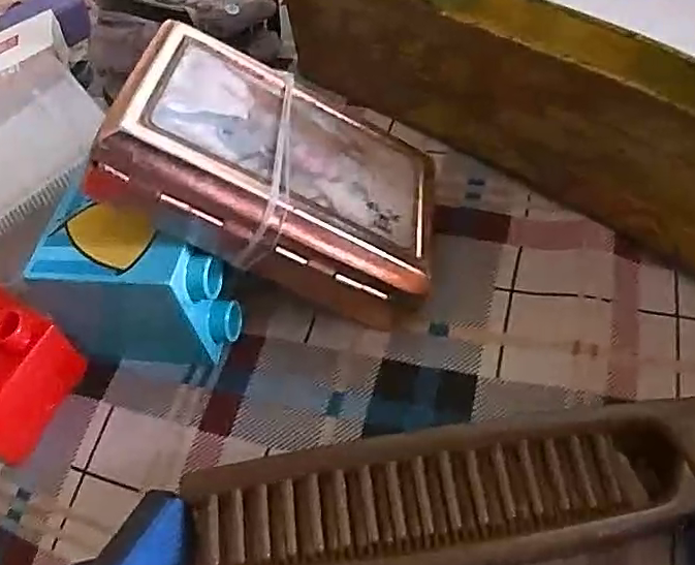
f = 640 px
What is the depth value of the copper-framed case at <258, 170>? around 11.6 centimeters
Relative to the camera, is the spot at <430, 35> nearer than the spot at <223, 559>? no
Measure how far the copper-framed case at <258, 170> and the spot at <41, 79> are from each other. around 12.8 centimeters
How big is the depth gap between the spot at <41, 79> and the spot at <209, 76>? around 7.3 centimeters
depth of the spot at <157, 475> around 12.6 centimeters
Find the real distance, not the image one, between the spot at <430, 35> and the spot at <223, 559>. around 12.6 centimeters
Give me the depth of the spot at <128, 388>. around 14.0 centimeters
